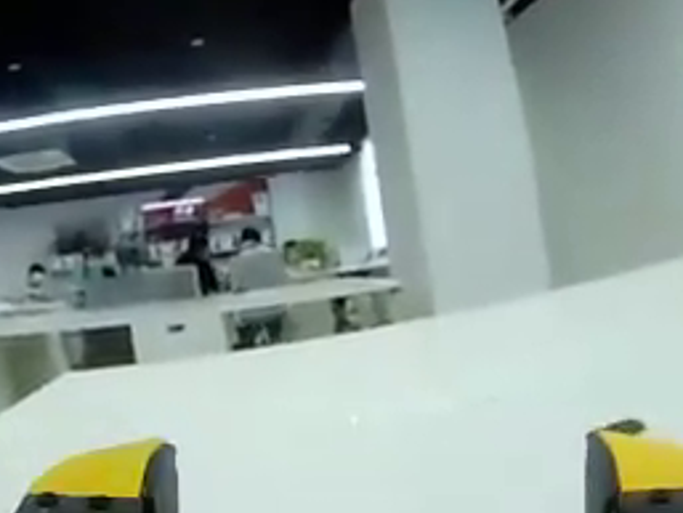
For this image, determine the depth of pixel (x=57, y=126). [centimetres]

Depth: 381.8 centimetres.

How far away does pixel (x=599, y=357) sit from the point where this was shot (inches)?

Around 22.4 inches.

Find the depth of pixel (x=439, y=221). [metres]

The camera is 2.488 metres from pixel (x=439, y=221).

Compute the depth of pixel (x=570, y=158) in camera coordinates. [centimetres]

Approximately 294.6 centimetres.

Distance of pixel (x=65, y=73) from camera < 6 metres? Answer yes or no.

Yes

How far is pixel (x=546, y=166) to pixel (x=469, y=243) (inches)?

Best guess: 41.2 inches.

